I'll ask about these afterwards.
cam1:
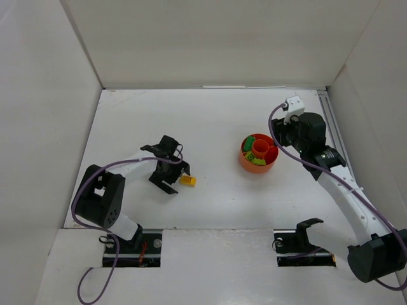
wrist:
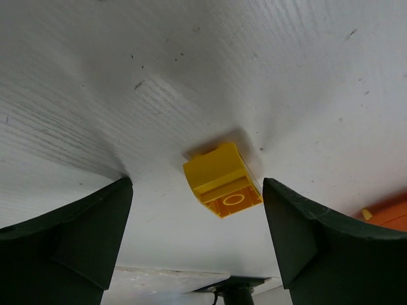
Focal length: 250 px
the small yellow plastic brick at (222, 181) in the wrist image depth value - 135 mm.
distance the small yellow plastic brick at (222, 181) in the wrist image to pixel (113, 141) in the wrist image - 59 mm.
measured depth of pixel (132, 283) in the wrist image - 341 mm.
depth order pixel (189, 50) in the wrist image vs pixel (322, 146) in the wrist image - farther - Pixel (322, 146) in the wrist image.
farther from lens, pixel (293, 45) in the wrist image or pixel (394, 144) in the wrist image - Pixel (394, 144) in the wrist image.
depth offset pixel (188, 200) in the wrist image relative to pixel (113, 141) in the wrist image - 65 mm.
